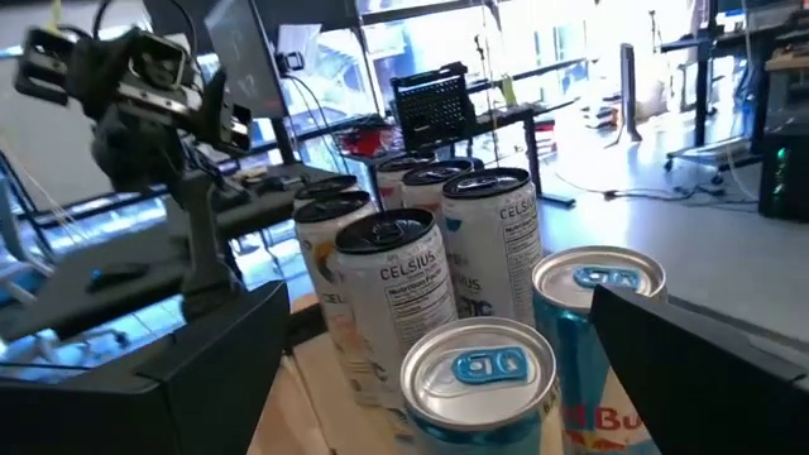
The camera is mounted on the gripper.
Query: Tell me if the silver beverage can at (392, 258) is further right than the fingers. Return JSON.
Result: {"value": false}
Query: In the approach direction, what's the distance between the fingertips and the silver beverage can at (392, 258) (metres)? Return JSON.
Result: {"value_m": 0.078}
